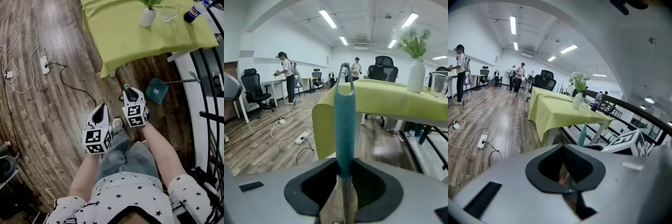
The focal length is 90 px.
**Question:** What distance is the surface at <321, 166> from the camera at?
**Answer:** Roughly 0.080 meters from the viewpoint.

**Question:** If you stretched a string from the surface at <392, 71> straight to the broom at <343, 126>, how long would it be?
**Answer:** Roughly 1.419 meters in a straight line.

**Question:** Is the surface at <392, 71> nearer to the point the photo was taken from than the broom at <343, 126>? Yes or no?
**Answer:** no

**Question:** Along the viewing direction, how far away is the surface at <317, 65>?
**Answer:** 4.626 meters or so.

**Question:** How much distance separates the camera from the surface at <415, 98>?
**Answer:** 0.143 meters, roughly.

